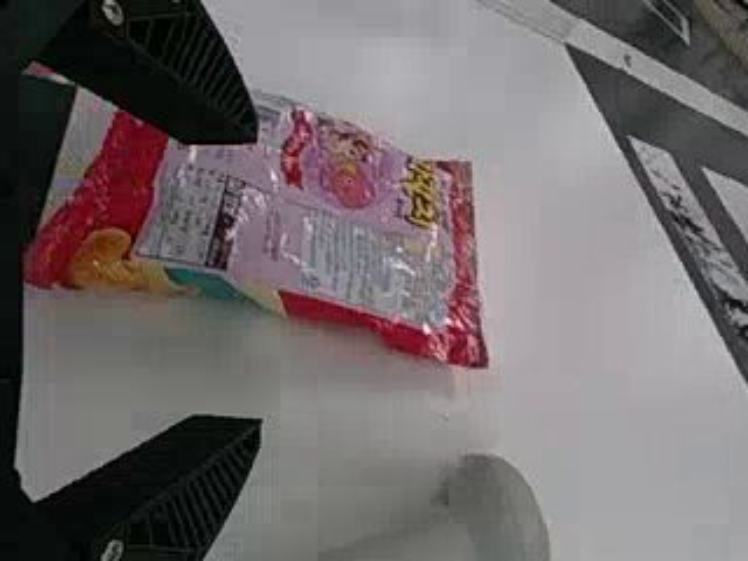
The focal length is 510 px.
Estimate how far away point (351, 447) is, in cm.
27.4
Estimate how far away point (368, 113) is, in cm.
45.1
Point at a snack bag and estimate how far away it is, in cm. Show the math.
Position in the image: (309, 223)
Opposite edges: (56, 172), (474, 251)
Size in pixels = √((474 − 56)² + (251 − 172)²) = 425 px
True size ≈ 24.8 cm
Distance = focal length × true size ÷ size in pixels = 510 × 24.8 ÷ 425 = 29.8 cm
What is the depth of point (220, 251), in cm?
24.6
